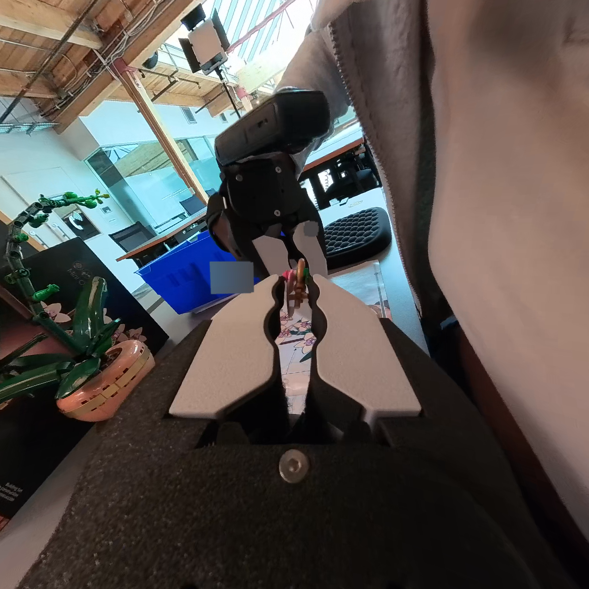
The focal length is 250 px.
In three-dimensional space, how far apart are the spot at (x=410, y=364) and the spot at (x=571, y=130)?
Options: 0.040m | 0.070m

0.070m

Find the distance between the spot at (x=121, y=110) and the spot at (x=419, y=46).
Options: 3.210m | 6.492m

6.492m

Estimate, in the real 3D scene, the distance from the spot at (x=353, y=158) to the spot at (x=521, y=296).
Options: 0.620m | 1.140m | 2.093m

2.093m

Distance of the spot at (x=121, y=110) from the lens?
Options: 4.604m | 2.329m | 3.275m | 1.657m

4.604m

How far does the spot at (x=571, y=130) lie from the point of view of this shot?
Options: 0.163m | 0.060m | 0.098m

0.060m

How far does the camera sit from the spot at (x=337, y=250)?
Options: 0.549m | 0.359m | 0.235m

0.359m

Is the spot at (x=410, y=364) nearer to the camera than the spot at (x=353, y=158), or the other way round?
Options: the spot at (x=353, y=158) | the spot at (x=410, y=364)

the spot at (x=410, y=364)

